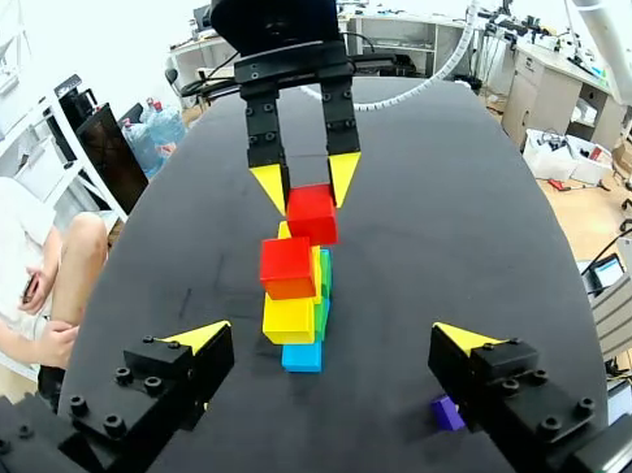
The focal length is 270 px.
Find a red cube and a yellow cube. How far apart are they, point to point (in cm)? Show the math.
Red cube: at (286, 269), depth ~ 15.9 cm
Yellow cube: at (286, 319), depth ~ 16.7 cm
Offset across the image ~ 3.4 cm
Depth offset = 16.7 - 15.9 = 0.8 cm
Straight-line distance = sqrt(offset across the image**2 + depth offset**2) = sqrt(3.4**2 + 0.8**2) = 3.5 cm
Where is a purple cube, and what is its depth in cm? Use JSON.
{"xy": [445, 409], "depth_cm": 16.6}
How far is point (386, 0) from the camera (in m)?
1.875
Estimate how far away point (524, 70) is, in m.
1.326
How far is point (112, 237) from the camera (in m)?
1.355
